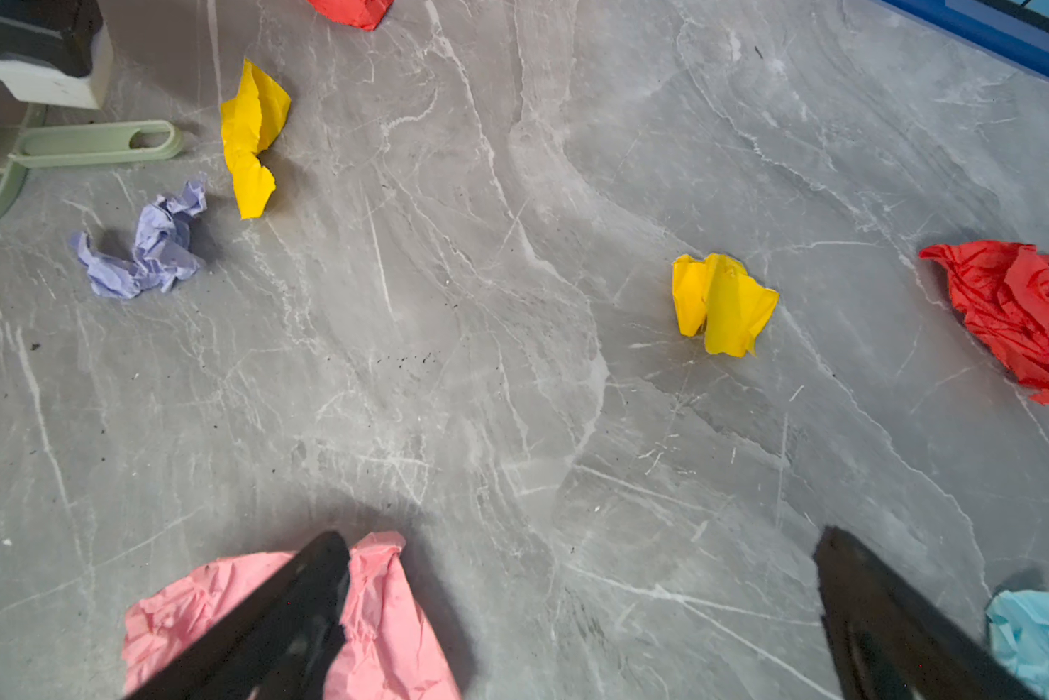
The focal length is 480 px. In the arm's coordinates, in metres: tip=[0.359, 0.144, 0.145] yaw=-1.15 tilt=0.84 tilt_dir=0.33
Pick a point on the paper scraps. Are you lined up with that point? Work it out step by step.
Paper scraps: at (723, 304)
Where the gripper would land if lowered vertically: (546, 513)
Gap right in the image ~ 0.088 m
Gap up in the image ~ 0.092 m
Image right, in the arm's axes = (cos(yaw), sin(yaw)) = (cos(-1.15), sin(-1.15)) = (0.408, -0.913)
Image up, in the arm's axes = (-sin(yaw), cos(yaw)) = (0.913, 0.408)
Move = gap right * image right + gap up * image up = 0.088 * (0.408, -0.913) + 0.092 * (0.913, 0.408) = (0.120, -0.043) m
Goal = tip + move = (0.359, 0.144) + (0.120, -0.043) = (0.479, 0.101) m
Length of the move = sqrt(0.120**2 + (-0.043)**2) = 0.127 m
Lined up (within 0.02 m)? 0.127 >= 0.02, so no
